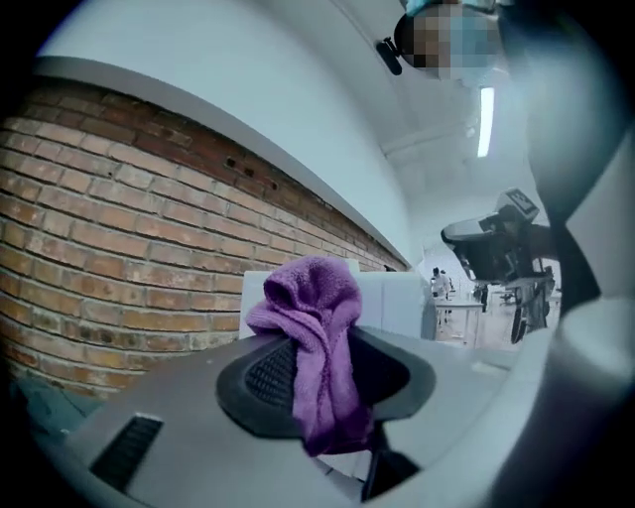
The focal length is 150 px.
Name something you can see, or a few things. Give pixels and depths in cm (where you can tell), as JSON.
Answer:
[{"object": "microwave", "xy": [398, 298]}, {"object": "cloth", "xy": [312, 298], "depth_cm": 9.9}]

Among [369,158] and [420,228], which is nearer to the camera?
[369,158]

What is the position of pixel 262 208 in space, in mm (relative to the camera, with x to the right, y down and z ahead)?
(-220, -169, 538)

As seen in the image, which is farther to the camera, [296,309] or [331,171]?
[331,171]

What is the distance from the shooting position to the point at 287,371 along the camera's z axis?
0.253 ft

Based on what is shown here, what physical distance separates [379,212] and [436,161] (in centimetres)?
202.8

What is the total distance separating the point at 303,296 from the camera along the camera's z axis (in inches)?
3.80

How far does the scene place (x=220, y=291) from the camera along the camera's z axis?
0.40m

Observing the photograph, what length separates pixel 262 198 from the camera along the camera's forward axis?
0.54m

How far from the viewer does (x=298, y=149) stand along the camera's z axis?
0.51 meters

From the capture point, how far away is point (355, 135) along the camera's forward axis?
1.04 m

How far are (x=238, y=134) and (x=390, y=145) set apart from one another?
207.4 centimetres

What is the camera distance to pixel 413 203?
294.2cm

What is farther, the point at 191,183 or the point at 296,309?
the point at 191,183

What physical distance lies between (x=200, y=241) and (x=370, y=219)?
982mm

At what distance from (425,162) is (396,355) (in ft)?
10.11

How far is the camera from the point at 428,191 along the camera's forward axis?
2788 mm

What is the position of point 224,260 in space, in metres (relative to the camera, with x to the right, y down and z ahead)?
(-0.295, 0.023, 0.417)
